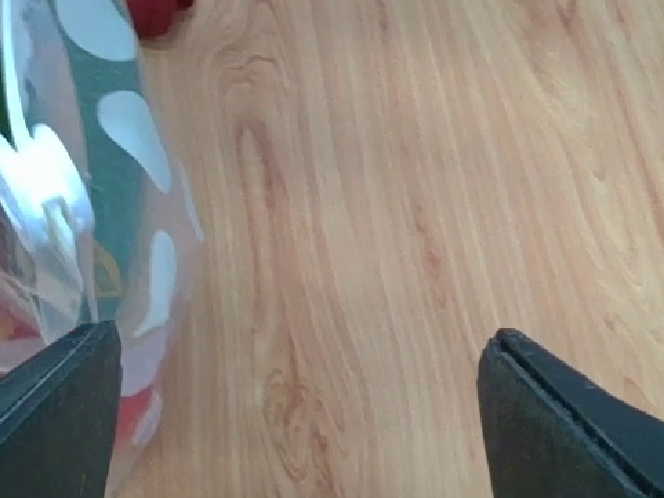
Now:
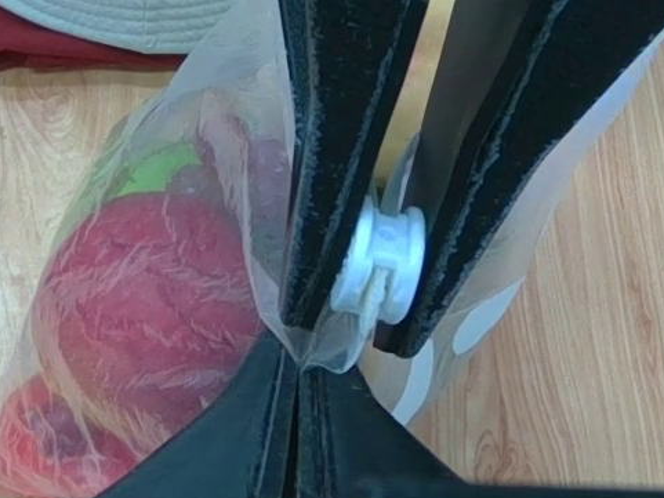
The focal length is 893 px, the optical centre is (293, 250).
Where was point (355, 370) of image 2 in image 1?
on the gripper
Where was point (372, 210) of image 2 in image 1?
moved
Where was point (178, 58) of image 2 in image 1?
out of view
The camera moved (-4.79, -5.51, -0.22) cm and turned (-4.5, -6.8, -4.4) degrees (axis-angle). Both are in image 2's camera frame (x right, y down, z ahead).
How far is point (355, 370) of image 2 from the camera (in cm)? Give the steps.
In image 1: it moves with the camera, so can't triangulate
Estimated depth ≈ 12.7 cm
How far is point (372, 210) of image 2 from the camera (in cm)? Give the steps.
In image 1: it moved, so can't triangulate
Estimated depth ≈ 11.5 cm
